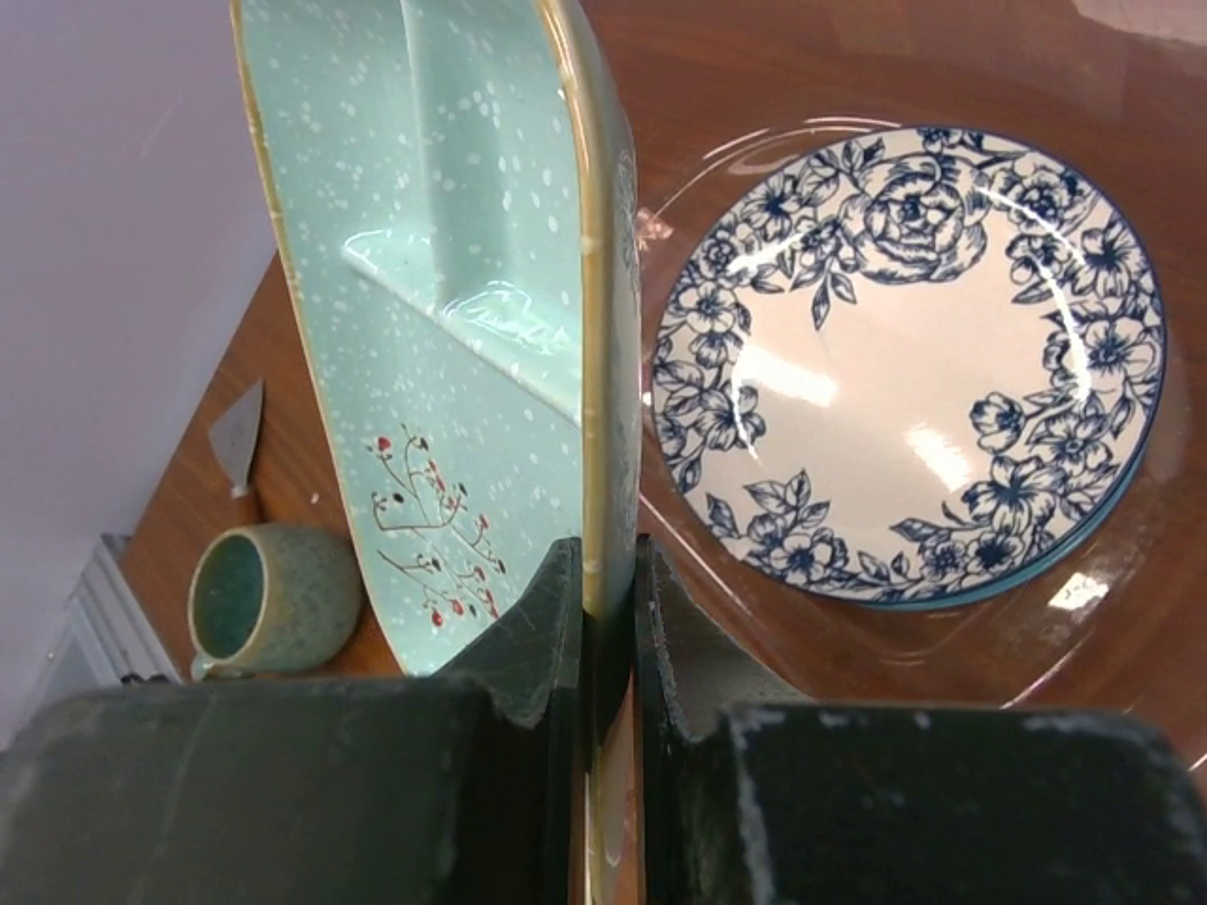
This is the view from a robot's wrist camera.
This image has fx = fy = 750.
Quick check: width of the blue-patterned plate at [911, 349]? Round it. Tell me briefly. 21 cm wide.
